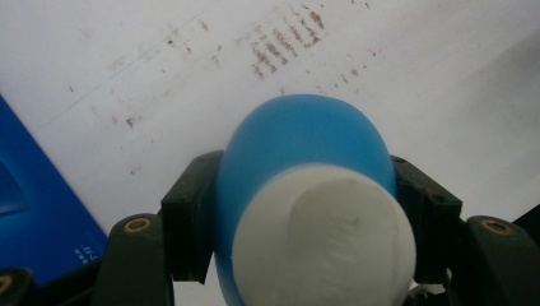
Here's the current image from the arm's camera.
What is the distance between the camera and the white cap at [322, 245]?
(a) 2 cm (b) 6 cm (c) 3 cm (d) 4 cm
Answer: b
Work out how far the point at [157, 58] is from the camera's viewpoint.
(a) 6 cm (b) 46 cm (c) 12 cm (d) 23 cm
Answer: d
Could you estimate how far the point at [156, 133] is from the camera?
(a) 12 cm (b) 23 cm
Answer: b
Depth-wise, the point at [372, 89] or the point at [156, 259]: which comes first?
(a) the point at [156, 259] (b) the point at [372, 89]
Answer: a
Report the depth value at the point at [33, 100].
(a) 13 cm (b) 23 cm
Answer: b
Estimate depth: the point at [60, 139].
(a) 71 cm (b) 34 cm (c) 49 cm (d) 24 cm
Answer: d
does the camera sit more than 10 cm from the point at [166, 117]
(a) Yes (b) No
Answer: a
